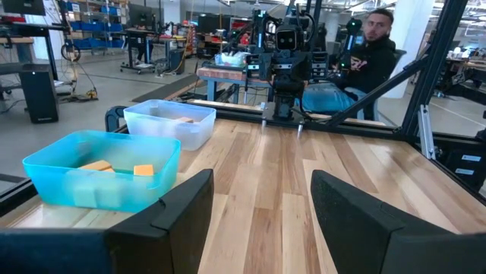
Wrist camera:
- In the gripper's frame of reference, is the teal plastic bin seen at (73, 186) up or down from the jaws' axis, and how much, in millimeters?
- For the arm to point straight at the teal plastic bin seen at (73, 186), its up/down shift in the gripper's frame is 114 millimeters down.
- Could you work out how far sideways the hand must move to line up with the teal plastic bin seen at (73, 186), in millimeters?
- For the teal plastic bin seen at (73, 186): 239 millimeters to the left.
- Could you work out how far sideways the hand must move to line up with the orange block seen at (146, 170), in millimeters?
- For the orange block seen at (146, 170): 170 millimeters to the left.
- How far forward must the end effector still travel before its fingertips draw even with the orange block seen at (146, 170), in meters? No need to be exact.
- About 0.26 meters.
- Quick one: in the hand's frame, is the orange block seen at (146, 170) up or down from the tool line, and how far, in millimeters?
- The gripper's vertical error to the orange block seen at (146, 170), expressed in its own frame, is 125 millimeters down.
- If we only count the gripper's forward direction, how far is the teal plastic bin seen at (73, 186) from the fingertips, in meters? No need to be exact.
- 0.19 meters ahead.
